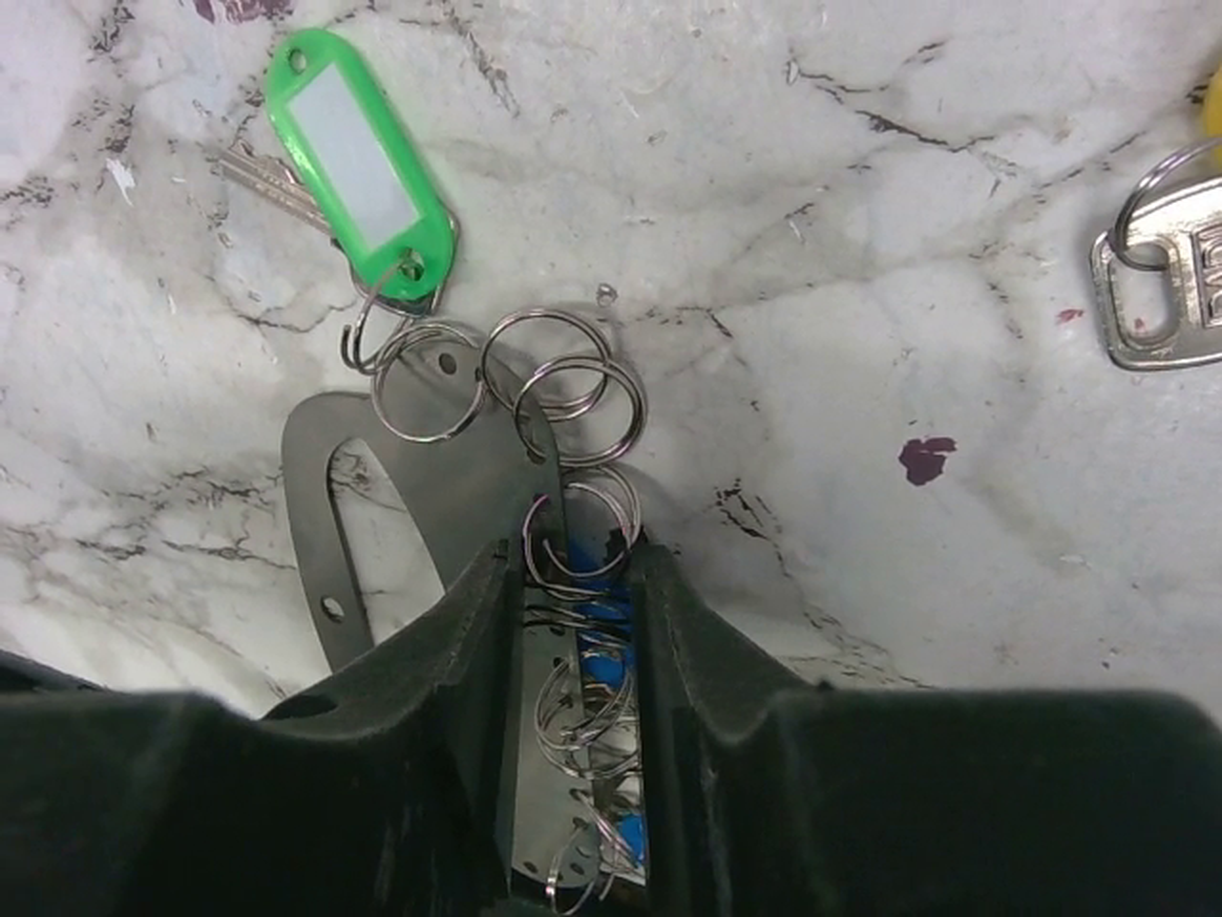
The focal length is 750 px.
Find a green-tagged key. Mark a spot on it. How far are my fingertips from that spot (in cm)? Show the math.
Where the fingertips would meet: at (587, 562), depth ≈ 14.9 cm
Green-tagged key: at (354, 157), depth ≈ 13.6 cm
Ahead = object depth − fingertip depth = 13.6 − 14.9 = -1.3 cm
Right of the fingertips ≈ -4.2 cm
Down from the fingertips ≈ -7.5 cm
Straight-line distance = √(ahead² + right² + down²) = √((-1.3)² + (-4.2)² + (-7.5)²) = 8.7 cm
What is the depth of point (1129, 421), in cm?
11.1
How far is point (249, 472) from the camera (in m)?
0.185
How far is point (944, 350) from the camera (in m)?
0.115
